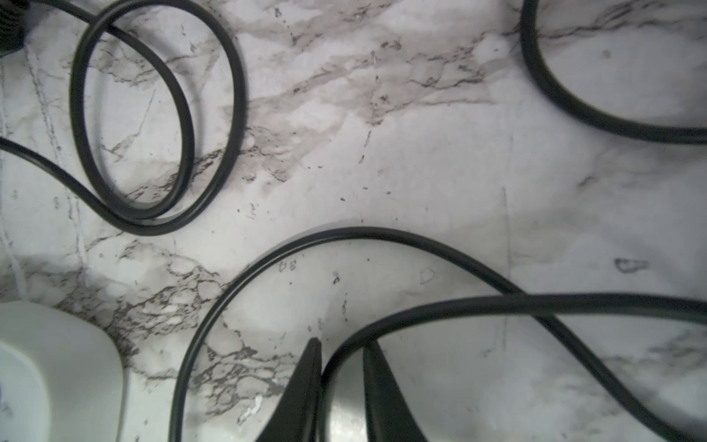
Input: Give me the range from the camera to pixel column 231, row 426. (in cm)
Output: Roughly 10.9 centimetres from the viewpoint.
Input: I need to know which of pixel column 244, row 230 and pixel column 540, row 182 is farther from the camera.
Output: That would be pixel column 244, row 230.
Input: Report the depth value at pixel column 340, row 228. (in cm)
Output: 10.0 centimetres from the camera.
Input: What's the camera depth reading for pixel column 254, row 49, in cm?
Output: I'd estimate 11.5 centimetres.
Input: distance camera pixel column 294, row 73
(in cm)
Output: Pixel column 294, row 73 sits about 11.0 centimetres away.
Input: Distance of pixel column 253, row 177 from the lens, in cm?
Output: That's 11.2 centimetres.
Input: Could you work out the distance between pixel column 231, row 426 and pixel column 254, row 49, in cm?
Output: I'd say 15.8 centimetres.
